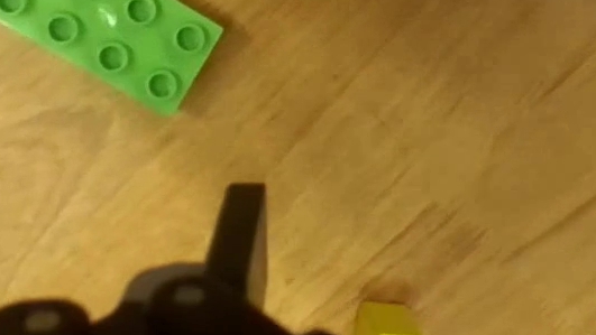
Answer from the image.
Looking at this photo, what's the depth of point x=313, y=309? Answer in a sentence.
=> The camera is 28.5 cm from point x=313, y=309.
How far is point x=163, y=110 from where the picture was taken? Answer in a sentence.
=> It's about 24.5 cm away.
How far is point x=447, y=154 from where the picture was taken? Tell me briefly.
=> 27.7 cm or so.
